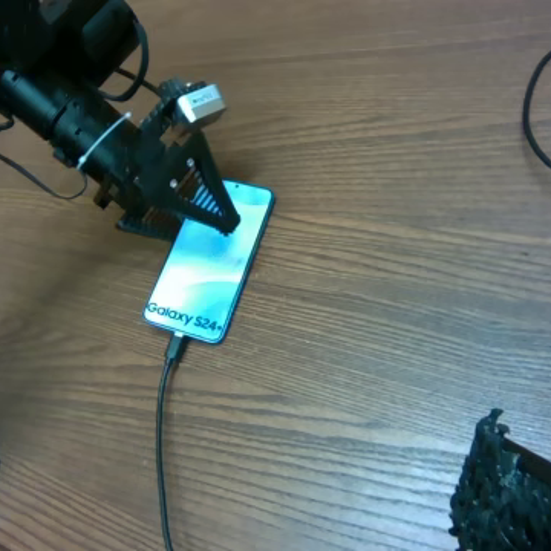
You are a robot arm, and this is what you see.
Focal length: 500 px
- How big is the sideways gap from the hand to the phone, and which way?
Options: 0.030 meters to the right | 0.030 meters to the left
- 0.030 meters to the left
- What's the forward offset of the phone from the fingertips along the tool axis?
Options: 0.565 meters | 0.185 meters | 0.988 meters | 0.324 meters
- 0.324 meters
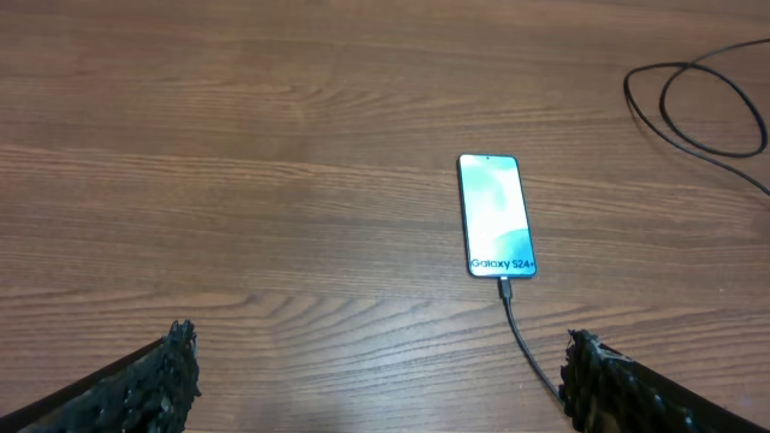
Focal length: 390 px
- How big is the sideways gap from the hand to the phone, and which way?
Options: 0.126 meters to the left | 0.126 meters to the right
- 0.126 meters to the right
- What's the forward offset of the phone from the fingertips along the tool axis?
Options: 0.154 meters | 0.313 meters
- 0.313 meters
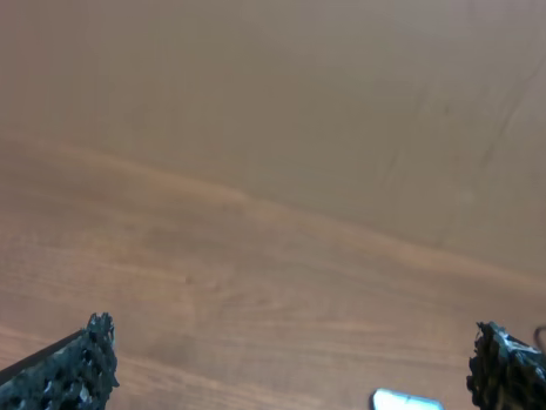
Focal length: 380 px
- How big is the sideways gap from the hand to the phone, and which way?
Options: 0.098 meters to the right | 0.098 meters to the left
- 0.098 meters to the right
- What's the forward offset of the phone from the fingertips along the tool axis?
Options: 0.307 meters | 0.105 meters | 0.179 meters
- 0.179 meters
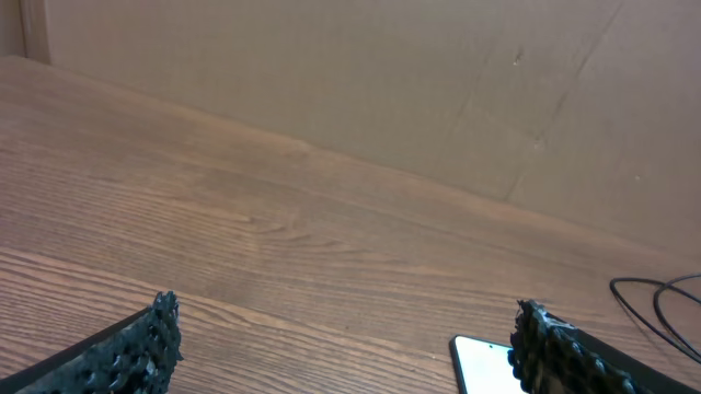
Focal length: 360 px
- How big is the sideways gap from the hand to the phone, and which way?
Options: 0.114 meters to the left | 0.114 meters to the right
- 0.114 meters to the right
- What's the forward offset of the phone from the fingertips along the tool axis?
Options: 0.237 meters | 0.148 meters | 0.604 meters | 0.378 meters
- 0.148 meters
